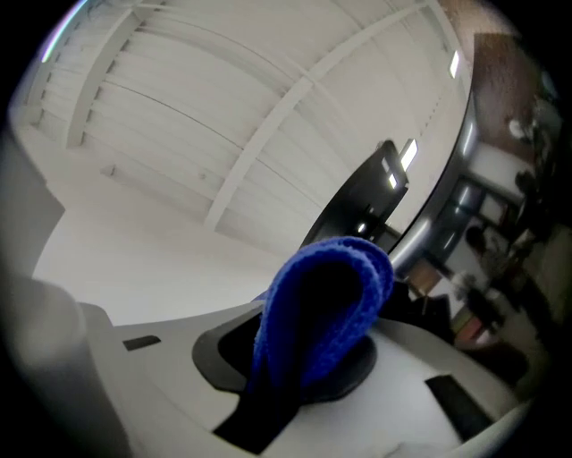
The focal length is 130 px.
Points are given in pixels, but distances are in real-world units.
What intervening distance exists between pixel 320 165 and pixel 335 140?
0.31m

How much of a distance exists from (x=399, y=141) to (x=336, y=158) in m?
1.14

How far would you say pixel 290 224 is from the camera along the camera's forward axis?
1.55 metres

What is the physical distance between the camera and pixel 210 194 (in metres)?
1.10

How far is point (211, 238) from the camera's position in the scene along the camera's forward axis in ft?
3.58

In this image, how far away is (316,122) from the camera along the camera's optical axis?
3.458 ft

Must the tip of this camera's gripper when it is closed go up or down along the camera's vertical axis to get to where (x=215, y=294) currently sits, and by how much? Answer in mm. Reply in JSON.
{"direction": "down", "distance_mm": 340}

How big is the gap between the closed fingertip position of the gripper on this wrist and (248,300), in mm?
879

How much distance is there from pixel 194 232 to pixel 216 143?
753 millimetres

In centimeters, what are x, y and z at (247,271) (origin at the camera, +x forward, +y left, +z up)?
(105.6, 32.5, -34.7)

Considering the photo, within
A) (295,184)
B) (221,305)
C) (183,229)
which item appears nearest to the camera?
(221,305)

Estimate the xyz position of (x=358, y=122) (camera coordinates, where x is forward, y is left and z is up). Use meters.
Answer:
(1.128, -0.772, 1.140)

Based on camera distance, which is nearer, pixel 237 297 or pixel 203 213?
pixel 237 297

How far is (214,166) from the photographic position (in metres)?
1.00

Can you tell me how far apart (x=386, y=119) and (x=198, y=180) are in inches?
86.23

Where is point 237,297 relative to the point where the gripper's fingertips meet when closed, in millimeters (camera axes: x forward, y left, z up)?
(690, 315, -391)

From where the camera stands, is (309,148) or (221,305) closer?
(221,305)

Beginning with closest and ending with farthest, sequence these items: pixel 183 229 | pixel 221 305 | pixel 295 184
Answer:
pixel 221 305 < pixel 183 229 < pixel 295 184

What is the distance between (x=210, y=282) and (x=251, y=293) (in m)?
0.30

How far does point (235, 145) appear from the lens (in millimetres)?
967

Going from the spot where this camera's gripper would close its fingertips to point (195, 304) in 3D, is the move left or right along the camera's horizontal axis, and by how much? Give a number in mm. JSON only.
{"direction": "left", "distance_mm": 473}

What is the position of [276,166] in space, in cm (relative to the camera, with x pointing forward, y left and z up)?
(118.4, 9.5, 57.8)

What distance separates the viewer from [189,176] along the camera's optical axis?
965 millimetres

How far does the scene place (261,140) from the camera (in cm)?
88.1

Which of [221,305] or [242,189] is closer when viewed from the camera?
[221,305]

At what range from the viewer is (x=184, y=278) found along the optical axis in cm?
65.1

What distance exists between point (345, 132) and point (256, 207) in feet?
3.97
